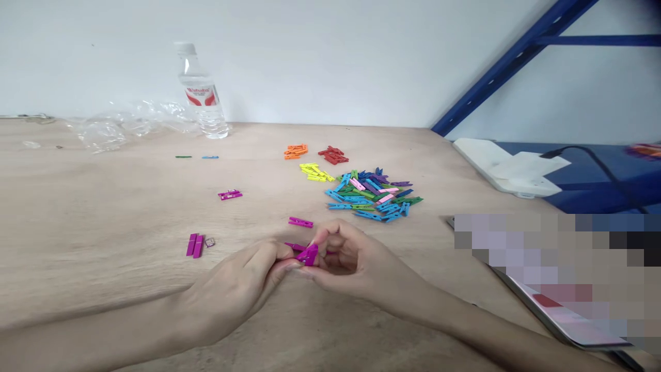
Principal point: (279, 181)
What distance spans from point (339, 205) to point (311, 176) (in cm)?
9.3

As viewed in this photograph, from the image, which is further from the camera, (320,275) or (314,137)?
(314,137)

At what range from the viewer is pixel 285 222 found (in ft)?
0.804

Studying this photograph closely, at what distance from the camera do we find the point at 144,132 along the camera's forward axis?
15.86 inches

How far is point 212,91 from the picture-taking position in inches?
12.91

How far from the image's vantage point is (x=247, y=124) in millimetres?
502

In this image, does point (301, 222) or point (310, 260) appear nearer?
point (310, 260)

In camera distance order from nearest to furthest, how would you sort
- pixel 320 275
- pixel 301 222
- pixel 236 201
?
pixel 320 275, pixel 301 222, pixel 236 201

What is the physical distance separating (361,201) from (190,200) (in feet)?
0.929

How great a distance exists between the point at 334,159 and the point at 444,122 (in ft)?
1.411

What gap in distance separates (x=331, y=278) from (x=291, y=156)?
0.983ft

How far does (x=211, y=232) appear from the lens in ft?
0.767

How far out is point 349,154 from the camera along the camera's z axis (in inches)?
15.19

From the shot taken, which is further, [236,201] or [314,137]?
[314,137]

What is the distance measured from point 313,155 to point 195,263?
331 millimetres

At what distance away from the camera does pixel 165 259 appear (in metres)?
0.207

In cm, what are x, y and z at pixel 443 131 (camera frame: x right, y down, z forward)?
(51.6, -21.1, 52.1)

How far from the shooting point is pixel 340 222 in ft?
0.558

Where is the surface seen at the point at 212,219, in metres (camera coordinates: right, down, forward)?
(-0.102, 0.074, 0.249)

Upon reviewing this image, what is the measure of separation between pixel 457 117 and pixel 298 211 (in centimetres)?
60.9

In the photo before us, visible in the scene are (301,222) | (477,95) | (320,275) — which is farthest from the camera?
(477,95)

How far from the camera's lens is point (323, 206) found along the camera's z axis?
0.272 metres

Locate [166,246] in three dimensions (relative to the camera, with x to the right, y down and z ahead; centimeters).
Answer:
(-15.2, 11.3, 21.9)
